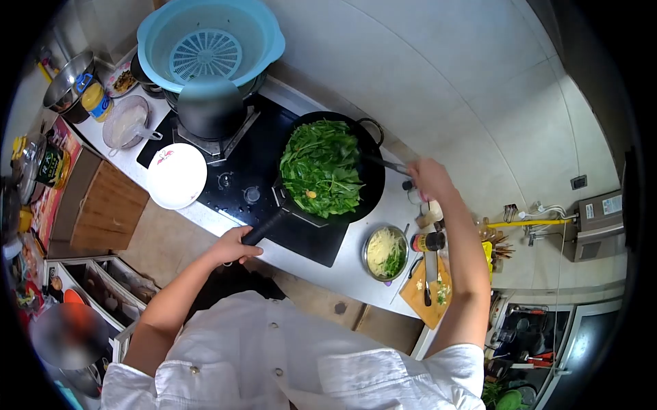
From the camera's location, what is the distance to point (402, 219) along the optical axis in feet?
2.744

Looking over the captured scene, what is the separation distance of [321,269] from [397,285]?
34.6 centimetres

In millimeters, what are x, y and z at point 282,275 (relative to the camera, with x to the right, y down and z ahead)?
(-240, 494, 1294)

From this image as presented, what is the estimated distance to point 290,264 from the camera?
64.4cm

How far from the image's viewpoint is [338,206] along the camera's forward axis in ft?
1.938

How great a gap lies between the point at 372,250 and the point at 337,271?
137 mm

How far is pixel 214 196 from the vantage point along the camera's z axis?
1.889ft

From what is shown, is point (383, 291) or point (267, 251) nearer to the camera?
point (267, 251)

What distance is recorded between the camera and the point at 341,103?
653 millimetres

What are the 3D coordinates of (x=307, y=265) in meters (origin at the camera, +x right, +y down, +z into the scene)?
(-0.038, 0.210, 0.653)

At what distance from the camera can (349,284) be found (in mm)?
690

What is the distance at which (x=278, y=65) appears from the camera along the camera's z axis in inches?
24.46

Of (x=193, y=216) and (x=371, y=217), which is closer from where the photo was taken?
(x=193, y=216)

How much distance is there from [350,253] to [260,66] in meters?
0.621

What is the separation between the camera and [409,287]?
777 mm

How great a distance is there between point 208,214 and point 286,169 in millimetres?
269

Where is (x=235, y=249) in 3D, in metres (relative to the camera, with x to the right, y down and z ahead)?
(-0.163, 0.096, 0.381)

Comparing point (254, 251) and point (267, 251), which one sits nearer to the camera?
point (254, 251)

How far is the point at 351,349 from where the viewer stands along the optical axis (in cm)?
21.2

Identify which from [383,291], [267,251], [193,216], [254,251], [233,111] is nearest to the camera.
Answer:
[254,251]

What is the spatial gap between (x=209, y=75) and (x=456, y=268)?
67.5cm

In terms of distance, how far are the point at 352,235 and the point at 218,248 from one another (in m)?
0.470

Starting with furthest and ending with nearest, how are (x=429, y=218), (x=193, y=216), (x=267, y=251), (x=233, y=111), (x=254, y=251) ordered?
(x=429, y=218), (x=267, y=251), (x=193, y=216), (x=233, y=111), (x=254, y=251)
